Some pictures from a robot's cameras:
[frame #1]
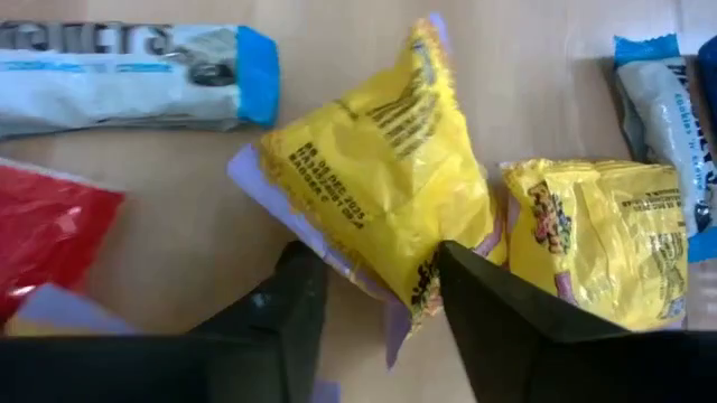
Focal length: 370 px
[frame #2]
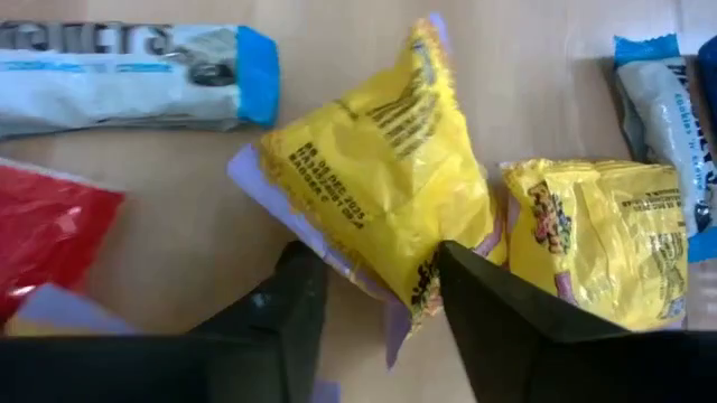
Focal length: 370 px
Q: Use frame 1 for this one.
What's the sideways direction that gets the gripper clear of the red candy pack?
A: Right
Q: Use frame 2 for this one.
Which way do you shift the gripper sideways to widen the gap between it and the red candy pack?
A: Right
